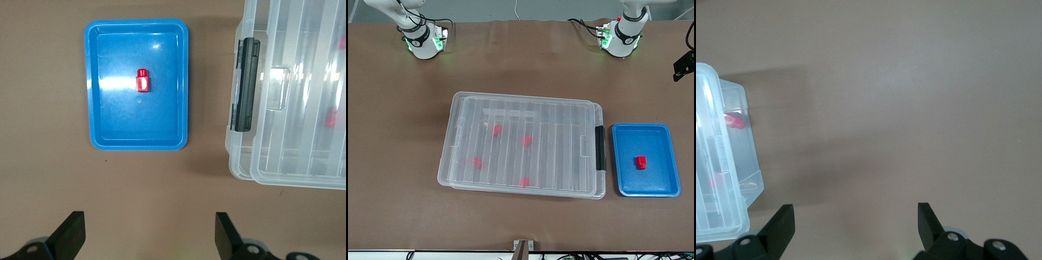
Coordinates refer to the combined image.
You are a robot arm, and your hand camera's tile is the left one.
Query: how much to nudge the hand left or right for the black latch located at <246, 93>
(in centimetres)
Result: Right: 17.1 cm
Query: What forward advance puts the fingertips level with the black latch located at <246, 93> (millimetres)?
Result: About 284 mm
